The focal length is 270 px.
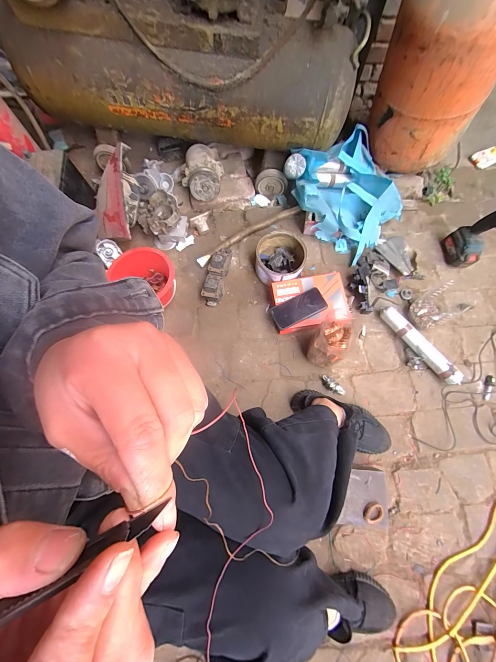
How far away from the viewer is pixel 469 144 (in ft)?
3.390

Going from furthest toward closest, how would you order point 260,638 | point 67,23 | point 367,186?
1. point 367,186
2. point 67,23
3. point 260,638

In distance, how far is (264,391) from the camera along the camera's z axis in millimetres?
771

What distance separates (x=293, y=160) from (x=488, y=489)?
104.4 centimetres

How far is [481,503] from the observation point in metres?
0.667

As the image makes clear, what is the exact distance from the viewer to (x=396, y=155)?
0.921 metres

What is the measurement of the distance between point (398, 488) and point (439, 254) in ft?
2.427

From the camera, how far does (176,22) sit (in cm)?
60.5

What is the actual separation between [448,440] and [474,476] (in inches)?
3.76

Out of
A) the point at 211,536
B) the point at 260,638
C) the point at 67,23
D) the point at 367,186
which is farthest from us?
the point at 367,186

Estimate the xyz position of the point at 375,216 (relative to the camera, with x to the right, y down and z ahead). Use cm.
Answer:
(41.9, -37.5, 88.2)

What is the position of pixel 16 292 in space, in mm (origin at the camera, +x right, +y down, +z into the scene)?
(-167, -28, 193)

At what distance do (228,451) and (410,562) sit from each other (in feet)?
2.145

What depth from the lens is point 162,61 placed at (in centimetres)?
65.7

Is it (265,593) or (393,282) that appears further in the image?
(393,282)

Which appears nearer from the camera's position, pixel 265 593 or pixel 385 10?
pixel 265 593

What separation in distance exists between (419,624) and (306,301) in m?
0.784

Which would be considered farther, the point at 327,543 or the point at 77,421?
the point at 327,543

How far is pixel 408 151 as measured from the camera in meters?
0.896

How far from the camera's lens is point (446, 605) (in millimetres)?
603

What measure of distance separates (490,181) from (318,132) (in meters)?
0.752

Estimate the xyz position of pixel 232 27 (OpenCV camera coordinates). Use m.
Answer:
(-0.034, -0.694, 0.612)

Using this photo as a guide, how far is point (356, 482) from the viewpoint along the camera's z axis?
2.087ft
